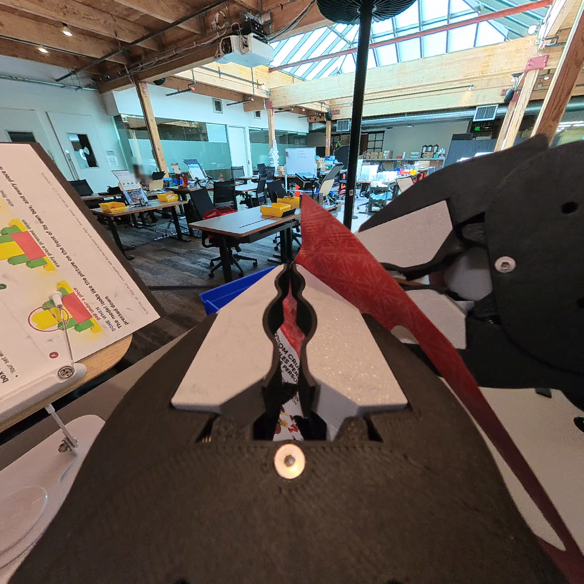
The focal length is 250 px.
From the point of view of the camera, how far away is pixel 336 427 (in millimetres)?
71

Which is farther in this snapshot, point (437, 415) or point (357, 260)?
point (357, 260)

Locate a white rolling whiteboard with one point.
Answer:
(300, 160)

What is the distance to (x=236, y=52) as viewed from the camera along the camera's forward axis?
3.36 metres

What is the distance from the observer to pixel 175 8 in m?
3.76

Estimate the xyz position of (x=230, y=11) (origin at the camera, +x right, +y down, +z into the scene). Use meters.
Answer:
(-0.962, -4.357, 3.809)

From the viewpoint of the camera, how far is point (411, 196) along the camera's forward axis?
0.365 ft

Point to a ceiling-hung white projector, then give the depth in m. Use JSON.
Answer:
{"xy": [245, 50], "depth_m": 3.382}

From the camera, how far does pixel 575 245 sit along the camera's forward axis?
0.252 ft

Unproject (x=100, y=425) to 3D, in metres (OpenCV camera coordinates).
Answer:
(-0.285, 0.200, 0.366)

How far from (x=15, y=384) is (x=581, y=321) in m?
0.37

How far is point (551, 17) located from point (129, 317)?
21.792 feet

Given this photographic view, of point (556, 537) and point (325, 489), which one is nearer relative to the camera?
point (325, 489)

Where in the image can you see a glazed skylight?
(436,44)

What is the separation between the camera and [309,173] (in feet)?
9.85

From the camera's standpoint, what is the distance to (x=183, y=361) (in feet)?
0.25

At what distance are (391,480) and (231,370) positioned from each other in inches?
1.85

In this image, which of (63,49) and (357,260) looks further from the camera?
(63,49)

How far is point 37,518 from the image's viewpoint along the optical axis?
26.7cm

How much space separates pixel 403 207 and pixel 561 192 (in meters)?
0.05
